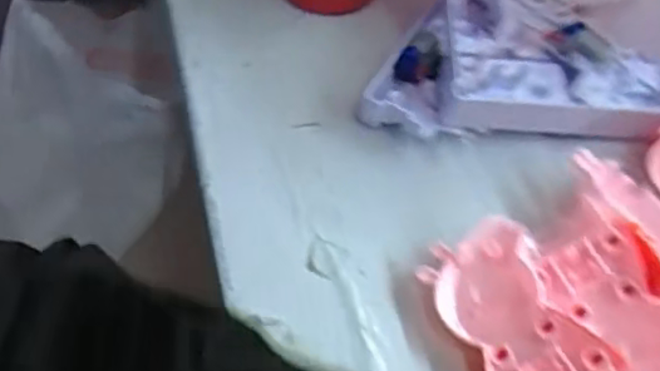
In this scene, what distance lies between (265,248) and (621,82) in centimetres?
23.2

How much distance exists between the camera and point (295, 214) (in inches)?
14.80

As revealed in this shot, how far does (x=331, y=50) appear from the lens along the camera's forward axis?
47.2 cm

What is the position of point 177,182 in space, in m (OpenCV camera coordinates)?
(-0.132, -0.002, 0.610)

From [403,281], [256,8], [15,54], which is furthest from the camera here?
[15,54]

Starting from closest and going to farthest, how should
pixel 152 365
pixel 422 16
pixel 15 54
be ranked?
pixel 152 365 < pixel 422 16 < pixel 15 54

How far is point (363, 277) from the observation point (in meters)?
0.379

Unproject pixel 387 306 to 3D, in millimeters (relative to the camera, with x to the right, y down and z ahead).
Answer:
(26, 57, 357)

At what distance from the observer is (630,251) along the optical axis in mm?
351

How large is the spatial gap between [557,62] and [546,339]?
17.7 centimetres

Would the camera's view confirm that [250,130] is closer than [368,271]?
No

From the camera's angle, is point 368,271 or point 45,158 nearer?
point 368,271

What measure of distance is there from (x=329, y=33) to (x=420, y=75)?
0.084 meters

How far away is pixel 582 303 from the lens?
1.150 feet

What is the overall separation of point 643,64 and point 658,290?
166 mm

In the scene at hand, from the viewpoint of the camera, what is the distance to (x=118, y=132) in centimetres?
62.1

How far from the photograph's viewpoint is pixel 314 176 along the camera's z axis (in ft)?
1.362

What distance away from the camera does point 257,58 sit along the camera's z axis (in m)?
0.473

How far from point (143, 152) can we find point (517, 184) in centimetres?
33.9

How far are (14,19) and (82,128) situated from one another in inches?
6.11

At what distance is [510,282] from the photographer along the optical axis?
1.163 ft

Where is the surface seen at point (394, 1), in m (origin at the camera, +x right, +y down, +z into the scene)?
(0.043, -0.125, 0.483)

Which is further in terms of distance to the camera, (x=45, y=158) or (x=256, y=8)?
(x=45, y=158)
